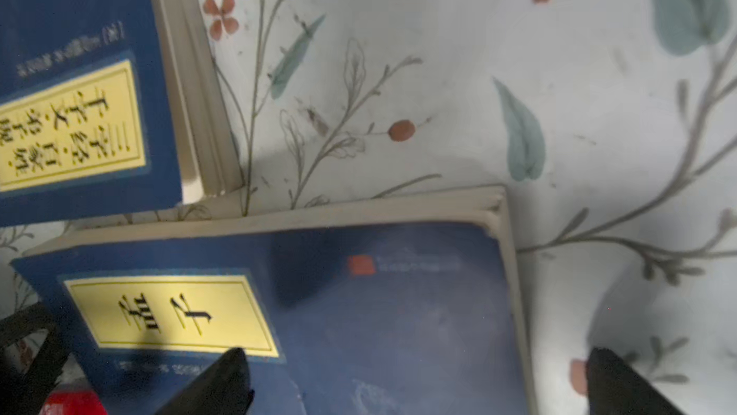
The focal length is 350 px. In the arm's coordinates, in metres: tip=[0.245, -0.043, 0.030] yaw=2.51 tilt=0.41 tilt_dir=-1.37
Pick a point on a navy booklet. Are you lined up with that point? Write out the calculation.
Navy booklet: pixel (84, 124)
Going straight down, the gripper lands at: (421, 358)
Gap right in the picture: about -0.118 m
Gap up in the picture: about 0.058 m
Picture right, in the arm's axes = (cos(yaw), sin(yaw)) = (cos(2.51), sin(2.51)) = (-0.807, 0.590)
Picture up, in the arm's axes = (-sin(yaw), cos(yaw)) = (-0.590, -0.807)
Move = gap right * picture right + gap up * picture up = -0.118 * (-0.807, 0.590) + 0.058 * (-0.590, -0.807) = (0.061, -0.116) m
Goal = tip + move = (0.245, -0.043) + (0.061, -0.116) = (0.306, -0.159) m
Distance to move = sqrt(0.061^2 + (-0.116)^2) = 0.131 m
Lined up (within 0.02 m)? 0.131 >= 0.02, so no
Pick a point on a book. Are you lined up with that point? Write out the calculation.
Book: pixel (367, 300)
Going straight down, the gripper lands at: (421, 358)
Gap right in the picture: about -0.014 m
Gap up in the picture: about 0.014 m
Picture right, in the arm's axes = (cos(yaw), sin(yaw)) = (cos(2.51), sin(2.51)) = (-0.807, 0.590)
Picture up, in the arm's axes = (-sin(yaw), cos(yaw)) = (-0.590, -0.807)
Move = gap right * picture right + gap up * picture up = -0.014 * (-0.807, 0.590) + 0.014 * (-0.590, -0.807) = (0.003, -0.020) m
Goal = tip + move = (0.245, -0.043) + (0.003, -0.020) = (0.248, -0.063) m
Distance to move = sqrt(0.003^2 + (-0.020)^2) = 0.02022 m
Lined up (within 0.02 m)? 0.02022 >= 0.02, so no
